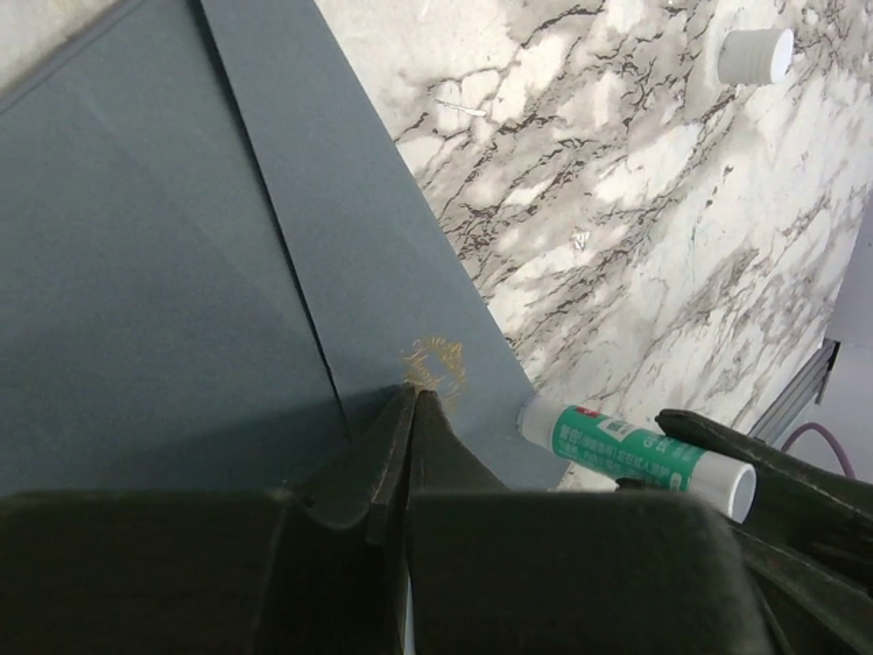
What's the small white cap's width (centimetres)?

Best guess: 2.7 centimeters.

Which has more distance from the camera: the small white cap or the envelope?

The small white cap, I'd say.

